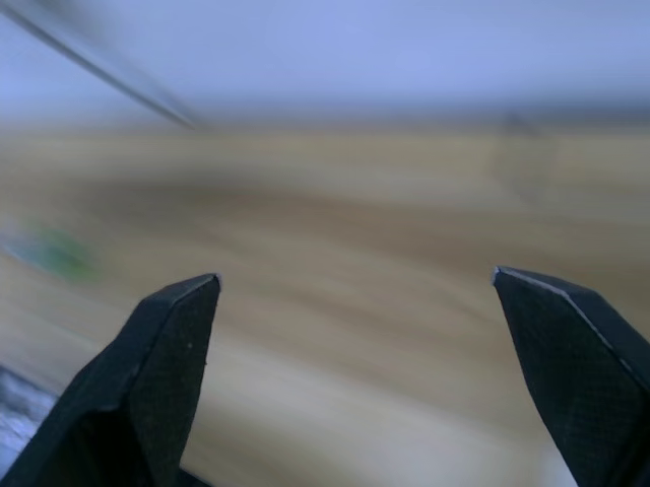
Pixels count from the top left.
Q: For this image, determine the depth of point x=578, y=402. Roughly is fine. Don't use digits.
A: seven centimetres
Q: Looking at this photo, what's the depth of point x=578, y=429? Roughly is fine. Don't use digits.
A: seven centimetres
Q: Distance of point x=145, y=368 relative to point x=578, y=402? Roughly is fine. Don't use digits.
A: seven centimetres
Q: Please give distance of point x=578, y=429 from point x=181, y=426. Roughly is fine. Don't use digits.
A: seven centimetres
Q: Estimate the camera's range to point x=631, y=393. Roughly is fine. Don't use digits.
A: six centimetres
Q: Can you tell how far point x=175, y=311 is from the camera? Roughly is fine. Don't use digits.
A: seven centimetres
